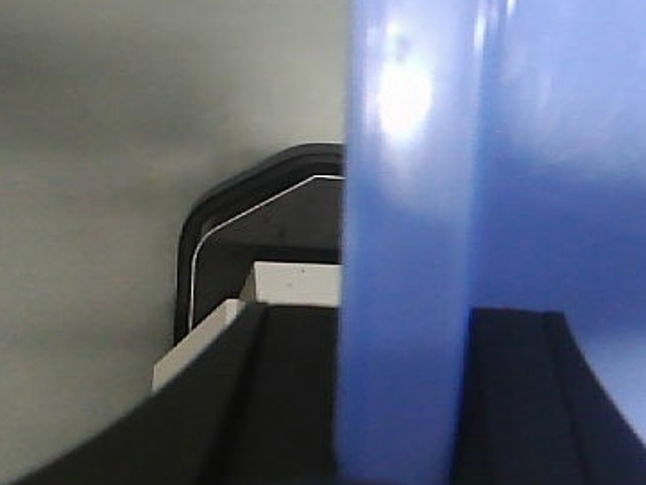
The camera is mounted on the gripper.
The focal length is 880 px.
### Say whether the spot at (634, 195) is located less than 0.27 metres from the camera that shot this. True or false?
true

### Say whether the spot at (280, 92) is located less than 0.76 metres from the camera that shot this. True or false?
false

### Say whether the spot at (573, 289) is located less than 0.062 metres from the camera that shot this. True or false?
false

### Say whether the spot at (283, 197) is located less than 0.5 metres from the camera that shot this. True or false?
false

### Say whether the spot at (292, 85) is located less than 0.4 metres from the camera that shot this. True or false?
false

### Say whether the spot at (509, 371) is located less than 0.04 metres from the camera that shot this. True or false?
false

